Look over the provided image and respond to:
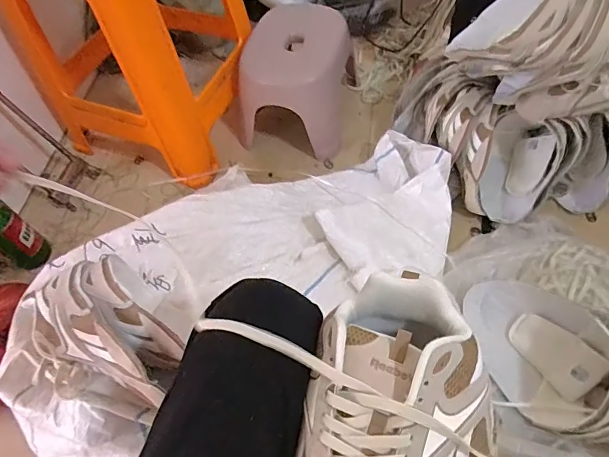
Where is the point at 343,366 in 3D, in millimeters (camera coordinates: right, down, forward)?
(29, 102, 317)

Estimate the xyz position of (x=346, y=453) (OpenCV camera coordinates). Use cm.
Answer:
(2.9, 15.3, 29.1)

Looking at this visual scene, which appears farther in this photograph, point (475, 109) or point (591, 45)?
point (475, 109)

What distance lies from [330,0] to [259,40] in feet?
1.284

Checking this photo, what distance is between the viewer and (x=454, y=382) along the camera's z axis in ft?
1.021

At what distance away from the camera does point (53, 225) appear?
906mm

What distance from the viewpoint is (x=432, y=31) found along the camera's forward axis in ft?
3.375

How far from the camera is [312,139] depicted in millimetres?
949

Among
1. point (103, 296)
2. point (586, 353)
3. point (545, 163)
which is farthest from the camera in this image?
point (545, 163)

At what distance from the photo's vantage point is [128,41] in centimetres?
72.2

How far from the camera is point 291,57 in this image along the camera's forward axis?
2.998ft

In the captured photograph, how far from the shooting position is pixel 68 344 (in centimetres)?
55.7

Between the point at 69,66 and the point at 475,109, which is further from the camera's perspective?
the point at 69,66

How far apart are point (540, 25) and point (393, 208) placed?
366 millimetres

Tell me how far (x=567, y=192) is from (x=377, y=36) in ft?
1.983

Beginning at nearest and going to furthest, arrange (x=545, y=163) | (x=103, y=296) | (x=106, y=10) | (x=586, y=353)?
(x=103, y=296)
(x=586, y=353)
(x=106, y=10)
(x=545, y=163)

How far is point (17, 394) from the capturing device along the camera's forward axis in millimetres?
609

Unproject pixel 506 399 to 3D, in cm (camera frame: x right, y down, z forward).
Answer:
(31.3, 26.5, 65.6)

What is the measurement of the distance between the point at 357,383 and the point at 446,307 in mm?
104

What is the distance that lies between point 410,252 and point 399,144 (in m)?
0.246

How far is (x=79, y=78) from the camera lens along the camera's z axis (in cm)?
101.9

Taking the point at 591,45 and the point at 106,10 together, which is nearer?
the point at 591,45

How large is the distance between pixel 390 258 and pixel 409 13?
77.5 cm
